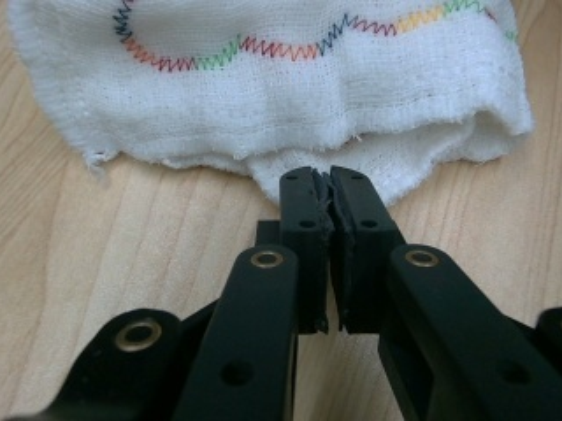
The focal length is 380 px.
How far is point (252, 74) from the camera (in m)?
0.10
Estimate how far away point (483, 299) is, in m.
0.06
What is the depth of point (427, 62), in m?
0.09
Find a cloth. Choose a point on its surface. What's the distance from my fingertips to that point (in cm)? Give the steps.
Where the fingertips would meet: at (329, 232), depth: about 11.2 cm
Cloth: at (257, 88), depth: about 10.2 cm
Ahead = object depth - fingertip depth = 10.2 - 11.2 = -1.0 cm
Right of the fingertips: about -2.0 cm
Down from the fingertips: about -3.9 cm
Total distance = sqrt(ahead^2 + right^2 + down^2) = sqrt((-1.0)^2 + (-2.0)^2 + (-3.9)^2) = 4.5 cm
